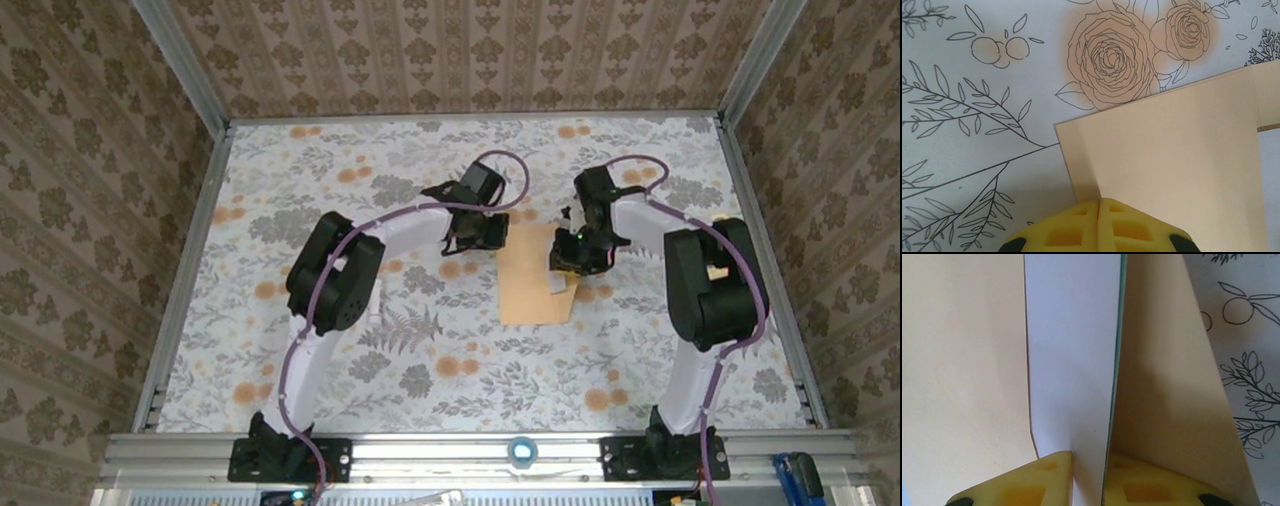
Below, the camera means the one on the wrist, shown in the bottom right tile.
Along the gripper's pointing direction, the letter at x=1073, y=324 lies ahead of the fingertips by 0.5 centimetres.
